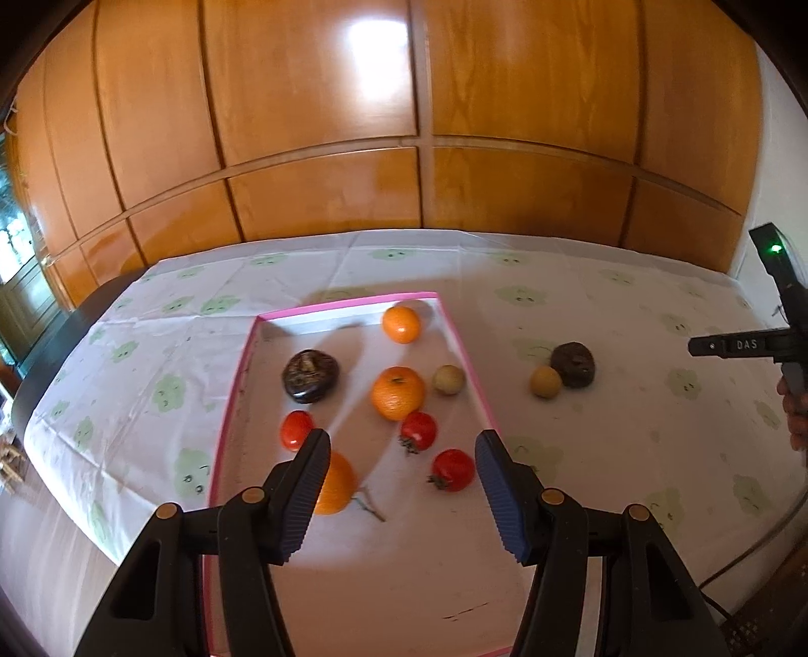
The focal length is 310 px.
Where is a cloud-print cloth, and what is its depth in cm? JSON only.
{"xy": [631, 323], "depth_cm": 30.5}
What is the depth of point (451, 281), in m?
0.37
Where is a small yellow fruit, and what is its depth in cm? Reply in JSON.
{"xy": [545, 381], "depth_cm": 23.0}
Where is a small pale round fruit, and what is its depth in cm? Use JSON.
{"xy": [449, 379], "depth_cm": 23.1}
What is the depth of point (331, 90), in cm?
35.0
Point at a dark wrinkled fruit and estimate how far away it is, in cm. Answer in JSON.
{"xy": [310, 376], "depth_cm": 23.2}
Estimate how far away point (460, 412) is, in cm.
22.9
